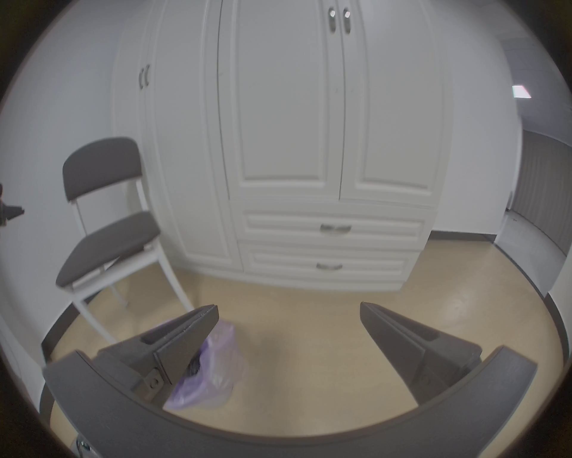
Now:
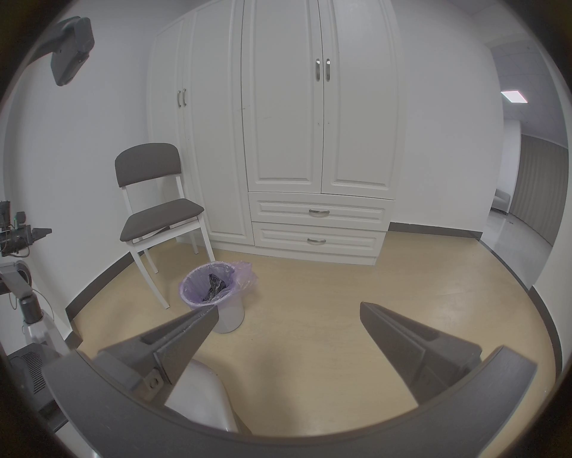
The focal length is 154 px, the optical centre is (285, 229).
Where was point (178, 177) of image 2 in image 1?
[139, 182]
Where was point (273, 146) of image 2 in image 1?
[265, 127]
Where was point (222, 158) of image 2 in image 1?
[191, 151]
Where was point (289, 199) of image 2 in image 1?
[291, 209]
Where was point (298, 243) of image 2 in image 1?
[303, 268]
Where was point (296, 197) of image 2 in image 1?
[301, 207]
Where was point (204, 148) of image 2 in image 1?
[169, 139]
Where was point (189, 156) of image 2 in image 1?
[151, 153]
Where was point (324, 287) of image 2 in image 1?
[341, 331]
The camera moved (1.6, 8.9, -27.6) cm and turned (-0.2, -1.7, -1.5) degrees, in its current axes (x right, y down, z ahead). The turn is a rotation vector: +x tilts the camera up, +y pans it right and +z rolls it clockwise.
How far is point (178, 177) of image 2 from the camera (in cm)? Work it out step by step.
Same point in image 1: (139, 182)
Lens distortion: too large to triangulate
Depth ~ 82.0 cm
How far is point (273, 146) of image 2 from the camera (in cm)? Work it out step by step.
Same point in image 1: (265, 127)
Lens distortion: too large to triangulate
Depth ~ 70.6 cm
